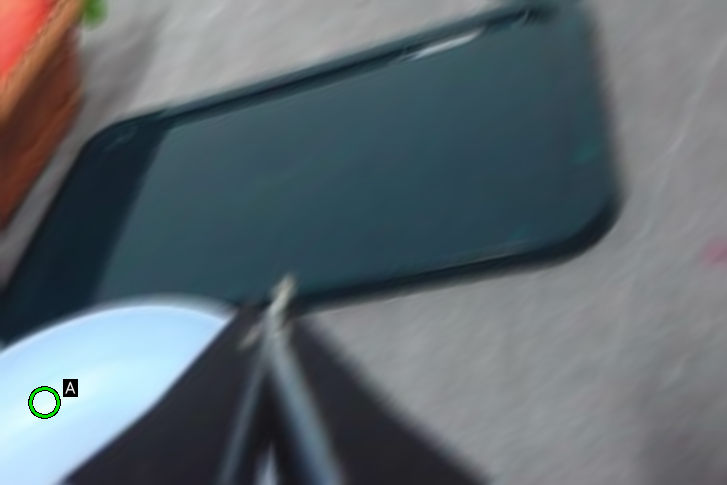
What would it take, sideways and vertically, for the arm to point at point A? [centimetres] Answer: 8.3 cm to the left and 13.4 cm down.
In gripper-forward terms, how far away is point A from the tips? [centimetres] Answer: 17.2 cm.
